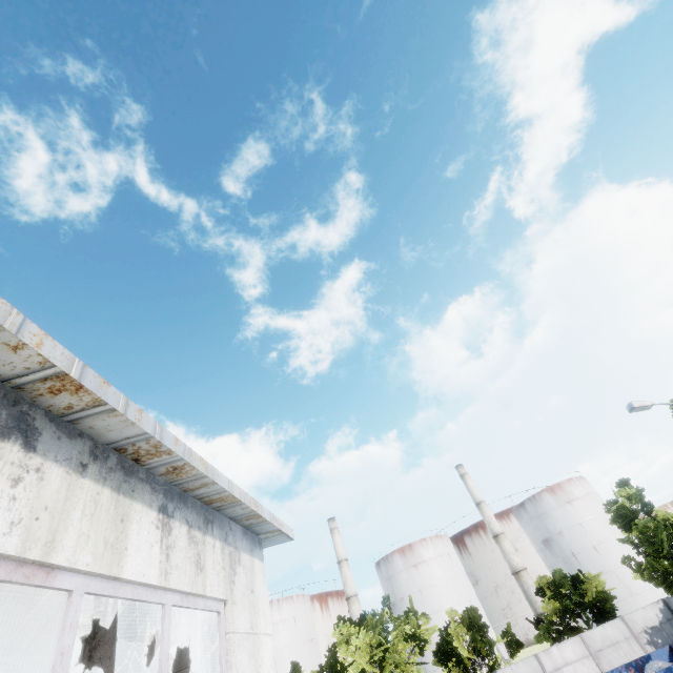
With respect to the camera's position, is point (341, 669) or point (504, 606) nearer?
point (341, 669)

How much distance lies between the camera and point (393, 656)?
24.2 m

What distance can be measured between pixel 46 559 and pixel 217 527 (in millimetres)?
2525

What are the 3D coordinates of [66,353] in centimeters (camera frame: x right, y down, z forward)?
(-194, 12, 242)

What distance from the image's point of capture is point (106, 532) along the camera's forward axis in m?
2.70

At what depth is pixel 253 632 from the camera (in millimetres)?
4367

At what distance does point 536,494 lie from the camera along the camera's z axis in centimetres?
5303

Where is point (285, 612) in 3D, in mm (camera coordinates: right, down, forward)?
(-7607, 41169, 50188)

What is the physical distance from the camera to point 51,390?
8.03 feet

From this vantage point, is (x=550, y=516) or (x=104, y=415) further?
(x=550, y=516)

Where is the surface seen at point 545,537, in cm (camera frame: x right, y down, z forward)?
(3158, 3046, 5091)

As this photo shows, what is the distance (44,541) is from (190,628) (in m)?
4.06

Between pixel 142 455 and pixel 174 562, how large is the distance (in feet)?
3.69

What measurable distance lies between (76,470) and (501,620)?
330 ft

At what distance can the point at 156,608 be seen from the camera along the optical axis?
5.23 m

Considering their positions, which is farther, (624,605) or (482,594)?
(482,594)

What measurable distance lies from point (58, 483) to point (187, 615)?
4.10 metres

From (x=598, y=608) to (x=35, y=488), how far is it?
3467 centimetres

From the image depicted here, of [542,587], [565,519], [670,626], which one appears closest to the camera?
[670,626]

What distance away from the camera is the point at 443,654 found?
22.4 meters

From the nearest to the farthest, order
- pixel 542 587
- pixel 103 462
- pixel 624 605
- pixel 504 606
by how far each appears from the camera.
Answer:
pixel 103 462 → pixel 542 587 → pixel 624 605 → pixel 504 606

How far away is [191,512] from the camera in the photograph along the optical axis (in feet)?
13.1

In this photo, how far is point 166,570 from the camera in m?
3.21
